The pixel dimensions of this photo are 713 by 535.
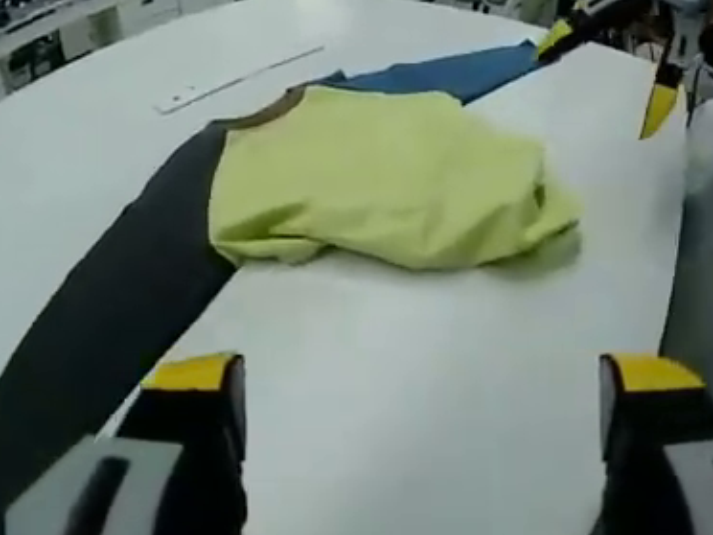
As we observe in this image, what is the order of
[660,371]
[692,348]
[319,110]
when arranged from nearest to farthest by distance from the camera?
[660,371] < [692,348] < [319,110]

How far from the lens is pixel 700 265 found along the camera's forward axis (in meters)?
0.24

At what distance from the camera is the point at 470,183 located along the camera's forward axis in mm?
291

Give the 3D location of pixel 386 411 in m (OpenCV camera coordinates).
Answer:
(0.013, 0.076, 0.204)

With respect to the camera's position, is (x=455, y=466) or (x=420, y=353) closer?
(x=455, y=466)

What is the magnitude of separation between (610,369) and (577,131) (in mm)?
376

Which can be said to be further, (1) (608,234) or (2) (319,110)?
(2) (319,110)

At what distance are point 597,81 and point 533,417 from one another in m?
0.53

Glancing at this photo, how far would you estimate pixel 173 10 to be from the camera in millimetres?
1800

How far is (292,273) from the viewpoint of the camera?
0.895 feet

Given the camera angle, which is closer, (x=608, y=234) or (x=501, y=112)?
(x=608, y=234)

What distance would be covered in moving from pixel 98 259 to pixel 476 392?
0.29m

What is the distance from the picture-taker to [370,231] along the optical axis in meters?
0.26

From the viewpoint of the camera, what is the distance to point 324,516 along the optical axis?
168 millimetres

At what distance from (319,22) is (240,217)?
62.7 centimetres

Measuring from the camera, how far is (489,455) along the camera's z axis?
181mm

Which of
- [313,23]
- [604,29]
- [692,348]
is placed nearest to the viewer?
[692,348]

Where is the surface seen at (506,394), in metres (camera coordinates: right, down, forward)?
(0.078, 0.072, 0.203)

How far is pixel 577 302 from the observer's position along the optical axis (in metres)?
0.24

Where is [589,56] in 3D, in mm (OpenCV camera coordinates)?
(417, -370, 566)

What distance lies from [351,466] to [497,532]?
0.08 m

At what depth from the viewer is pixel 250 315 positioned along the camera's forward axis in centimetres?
25.0

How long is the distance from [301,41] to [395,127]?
38.6 centimetres
